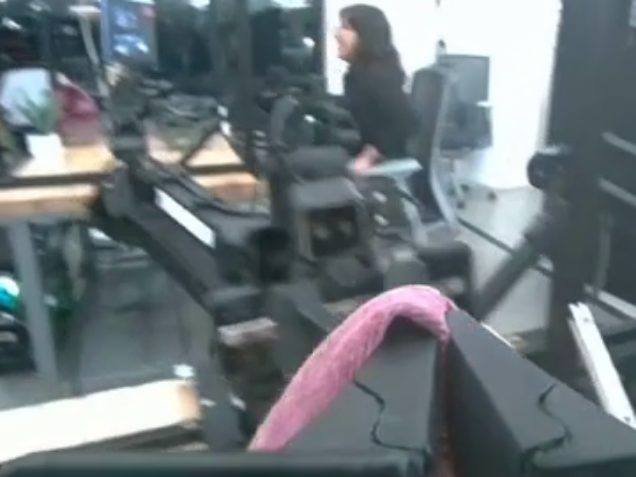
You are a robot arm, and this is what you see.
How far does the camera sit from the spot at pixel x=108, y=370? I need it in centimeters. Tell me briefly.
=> Its depth is about 206 centimetres.
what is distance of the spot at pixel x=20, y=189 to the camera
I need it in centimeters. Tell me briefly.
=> The camera is 169 centimetres from the spot at pixel x=20, y=189.
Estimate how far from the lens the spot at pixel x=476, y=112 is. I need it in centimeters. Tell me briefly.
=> About 394 centimetres.
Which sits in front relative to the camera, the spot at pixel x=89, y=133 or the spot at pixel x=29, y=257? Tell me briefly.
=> The nearer one is the spot at pixel x=29, y=257.
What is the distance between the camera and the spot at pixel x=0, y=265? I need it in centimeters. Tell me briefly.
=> 216 centimetres from the camera.
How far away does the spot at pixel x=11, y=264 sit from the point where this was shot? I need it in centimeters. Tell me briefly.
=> 215 centimetres or so.
